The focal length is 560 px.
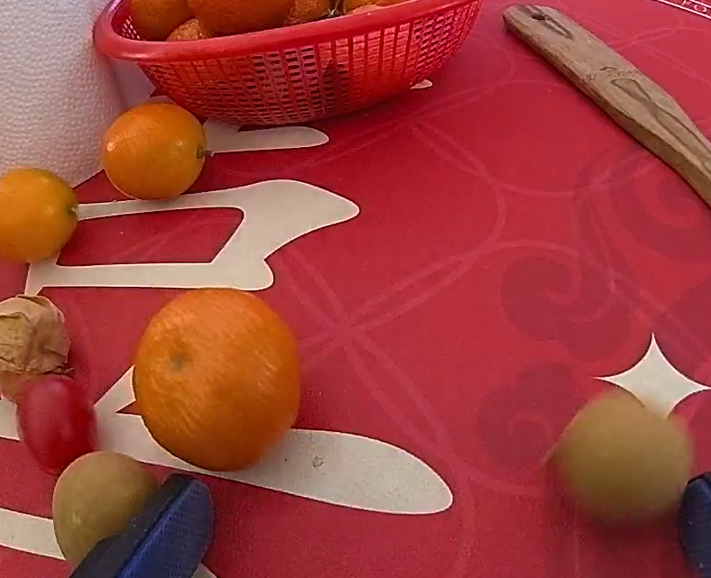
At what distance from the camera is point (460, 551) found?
0.101 meters

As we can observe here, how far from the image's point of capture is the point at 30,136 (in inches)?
7.00

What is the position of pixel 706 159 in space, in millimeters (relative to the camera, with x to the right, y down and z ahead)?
(115, -46, 155)

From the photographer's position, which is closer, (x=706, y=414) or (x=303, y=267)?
(x=706, y=414)

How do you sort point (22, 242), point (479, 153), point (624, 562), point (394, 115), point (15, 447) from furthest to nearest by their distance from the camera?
point (394, 115)
point (479, 153)
point (22, 242)
point (15, 447)
point (624, 562)

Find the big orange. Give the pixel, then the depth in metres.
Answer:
[219, 380], 0.102 metres

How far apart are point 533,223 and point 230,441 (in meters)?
0.104

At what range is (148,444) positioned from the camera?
0.126 meters

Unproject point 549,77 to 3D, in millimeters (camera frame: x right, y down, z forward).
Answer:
(77, -89, 208)

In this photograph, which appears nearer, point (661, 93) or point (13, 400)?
point (13, 400)

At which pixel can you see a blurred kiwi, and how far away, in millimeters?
[625,456], 91 millimeters

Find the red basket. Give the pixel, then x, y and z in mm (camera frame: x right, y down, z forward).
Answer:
(314,59), at (-14, -70, 159)

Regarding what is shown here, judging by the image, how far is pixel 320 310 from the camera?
0.144 m

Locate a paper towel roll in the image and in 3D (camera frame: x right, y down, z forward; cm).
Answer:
(16,59), at (-12.2, -8.0, 15.7)

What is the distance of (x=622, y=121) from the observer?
0.177 m

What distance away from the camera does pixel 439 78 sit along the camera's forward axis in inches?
8.35

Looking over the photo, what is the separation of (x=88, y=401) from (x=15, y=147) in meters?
0.112

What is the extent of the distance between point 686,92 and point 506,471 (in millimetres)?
186

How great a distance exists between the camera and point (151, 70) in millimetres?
177

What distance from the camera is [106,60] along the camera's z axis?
0.616 feet

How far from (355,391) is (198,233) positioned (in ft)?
0.255
